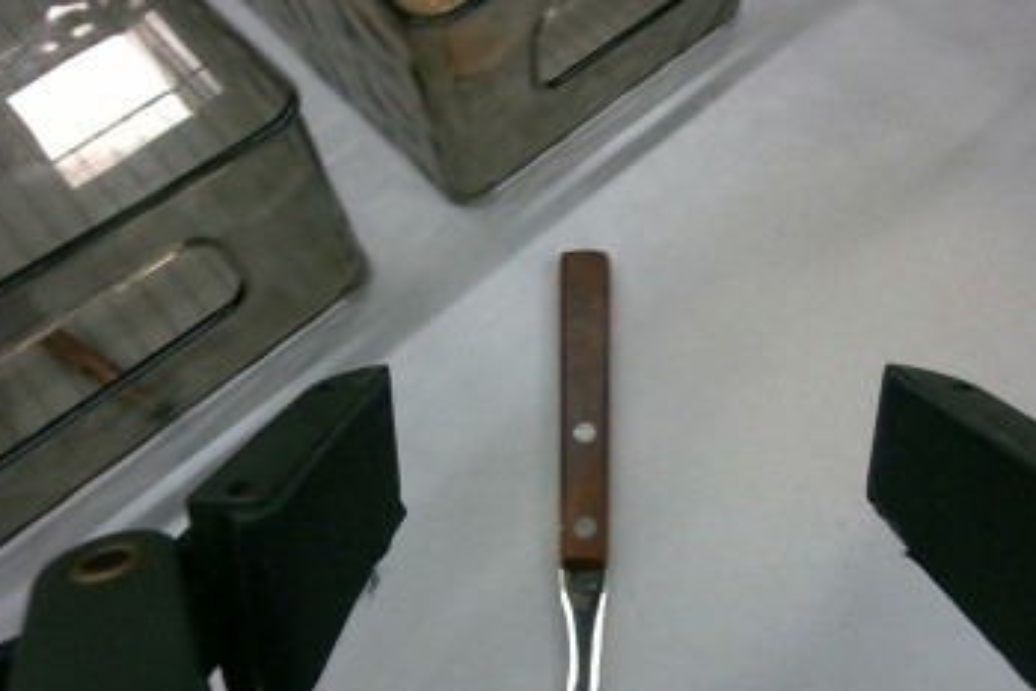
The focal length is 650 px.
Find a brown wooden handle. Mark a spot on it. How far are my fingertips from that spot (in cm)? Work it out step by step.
Where the fingertips would meet: pixel (639, 399), depth ≈ 11.4 cm
Brown wooden handle: pixel (583, 372), depth ≈ 19.3 cm
Ahead = object depth − fingertip depth = 19.3 − 11.4 = 7.9 cm
Right of the fingertips ≈ -1.0 cm
Down from the fingertips ≈ -0.3 cm
Distance = √(ahead² + right² + down²) = √(7.9² + (-1.0)² + (-0.3)²) = 8.0 cm
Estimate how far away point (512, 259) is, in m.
0.218
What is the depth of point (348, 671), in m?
0.168
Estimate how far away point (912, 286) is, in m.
0.219
